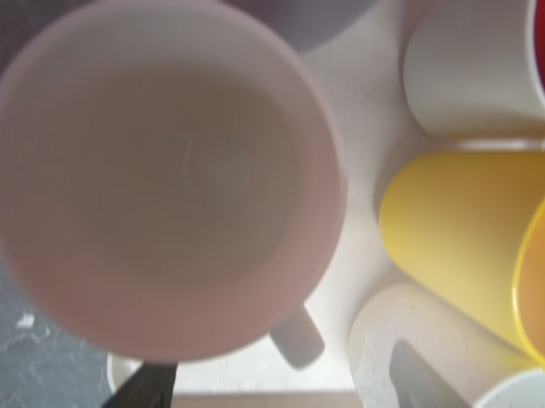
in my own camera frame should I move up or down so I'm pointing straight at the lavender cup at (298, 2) up
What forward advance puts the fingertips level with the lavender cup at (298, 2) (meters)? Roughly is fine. 0.05
